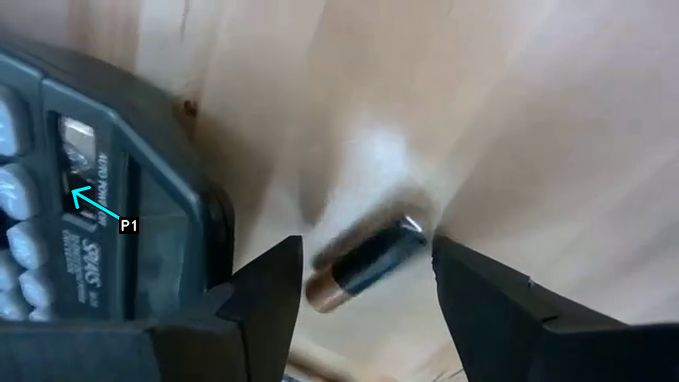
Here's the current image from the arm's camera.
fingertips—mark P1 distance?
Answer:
about 0.083 metres
